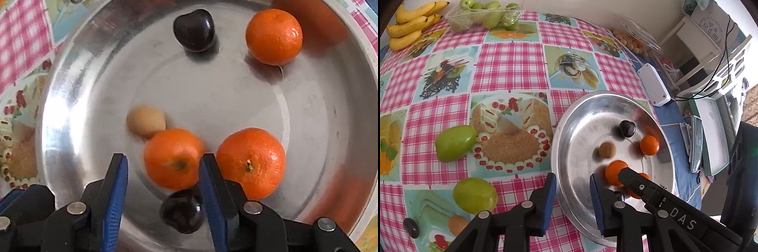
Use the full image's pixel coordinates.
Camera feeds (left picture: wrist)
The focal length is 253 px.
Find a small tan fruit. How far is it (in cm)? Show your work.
Pixel: (146, 121)
Endpoints: (128, 130), (162, 111)
Apparent size = sqrt((162 - 128)**2 + (130 - 111)**2) = 39 px
Actual size ~ 2.8 cm
Depth = focal length * actual size / apparent size = 253 * 2.8 / 39 = 18.2 cm
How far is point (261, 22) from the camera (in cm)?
13.9
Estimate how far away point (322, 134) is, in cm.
13.6
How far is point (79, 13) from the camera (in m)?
0.234
